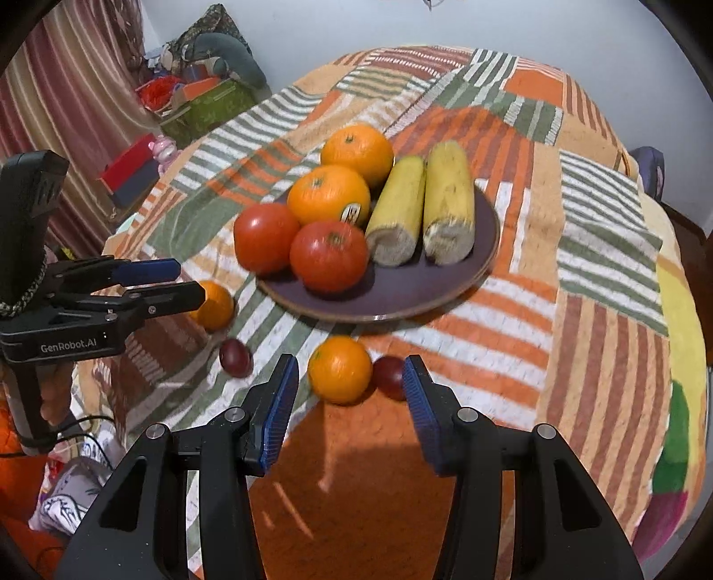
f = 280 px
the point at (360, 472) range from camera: 0.110 meters
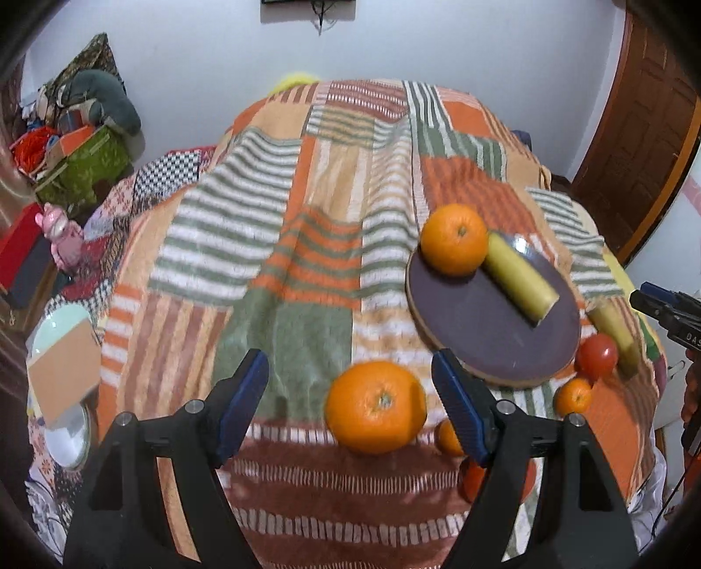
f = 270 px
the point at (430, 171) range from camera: 0.370 meters
